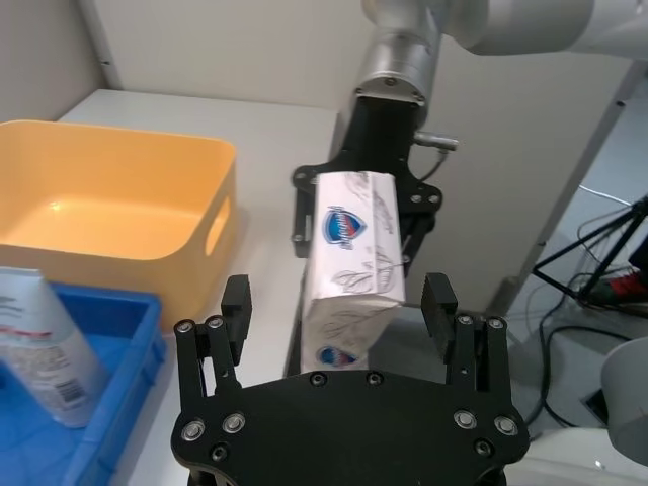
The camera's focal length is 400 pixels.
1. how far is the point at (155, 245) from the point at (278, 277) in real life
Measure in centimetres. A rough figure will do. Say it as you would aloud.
sixteen centimetres
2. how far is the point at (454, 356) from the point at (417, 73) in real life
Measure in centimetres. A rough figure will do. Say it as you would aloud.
twenty-one centimetres
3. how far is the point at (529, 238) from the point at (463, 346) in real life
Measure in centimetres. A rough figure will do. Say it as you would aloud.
one hundred five centimetres
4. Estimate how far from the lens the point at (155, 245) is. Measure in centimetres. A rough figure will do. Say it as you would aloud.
fifty centimetres
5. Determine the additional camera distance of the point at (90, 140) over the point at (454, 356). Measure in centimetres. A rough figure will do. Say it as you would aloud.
thirty-two centimetres
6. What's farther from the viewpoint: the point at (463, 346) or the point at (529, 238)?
the point at (529, 238)
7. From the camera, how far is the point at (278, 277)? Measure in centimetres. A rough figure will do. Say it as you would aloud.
forty-eight centimetres
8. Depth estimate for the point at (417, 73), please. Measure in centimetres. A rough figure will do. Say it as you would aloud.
twenty-seven centimetres
